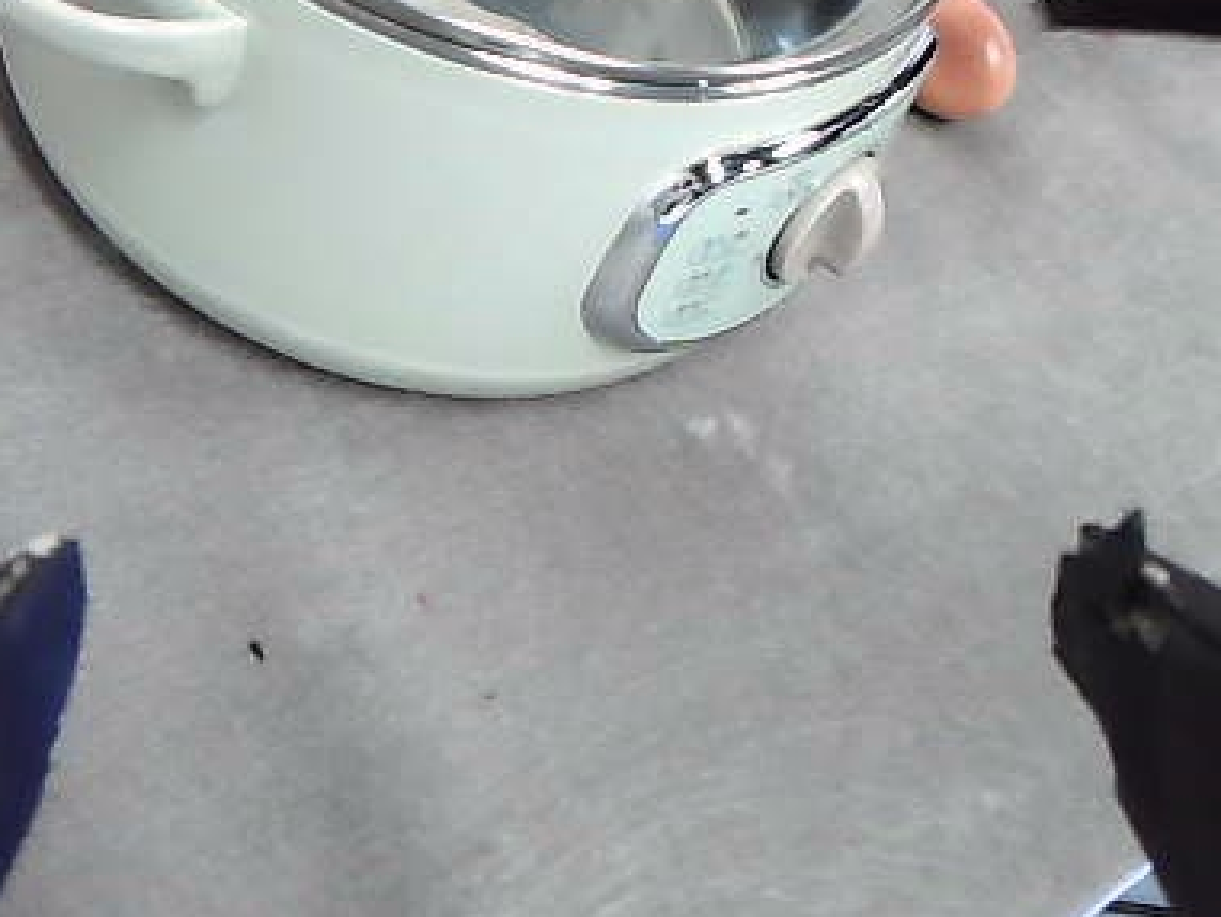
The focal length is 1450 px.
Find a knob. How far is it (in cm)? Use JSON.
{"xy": [834, 222], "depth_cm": 36.0}
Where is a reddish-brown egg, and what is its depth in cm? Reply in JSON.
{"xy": [972, 78], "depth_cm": 52.6}
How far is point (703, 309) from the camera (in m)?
0.360
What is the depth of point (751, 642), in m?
0.384
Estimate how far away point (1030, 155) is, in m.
0.552
